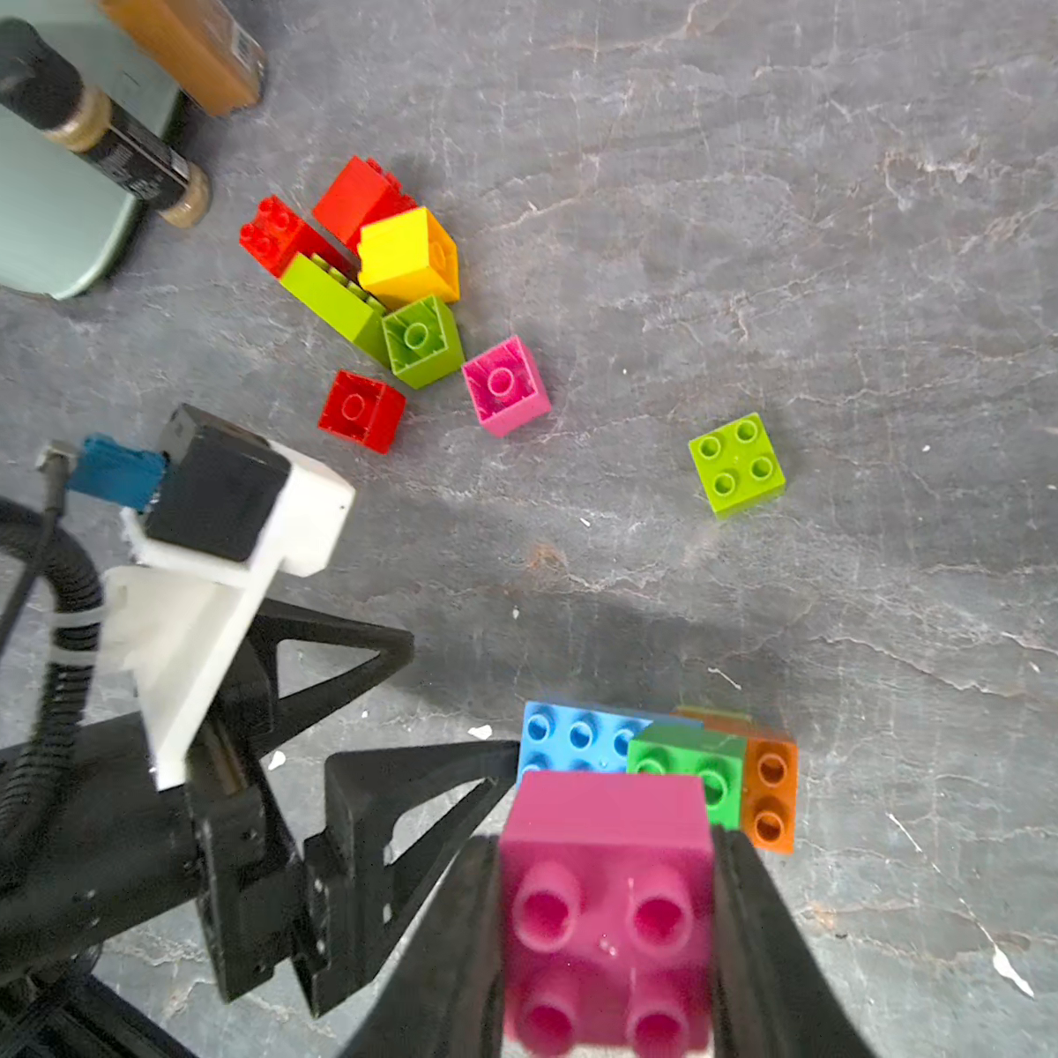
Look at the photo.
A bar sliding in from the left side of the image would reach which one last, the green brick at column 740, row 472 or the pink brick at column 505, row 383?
the green brick
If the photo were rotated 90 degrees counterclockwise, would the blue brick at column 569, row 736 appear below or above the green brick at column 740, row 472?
below
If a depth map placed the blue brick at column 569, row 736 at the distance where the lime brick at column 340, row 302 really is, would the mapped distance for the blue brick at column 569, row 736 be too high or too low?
too high
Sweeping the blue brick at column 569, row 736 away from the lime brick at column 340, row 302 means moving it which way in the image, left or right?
right
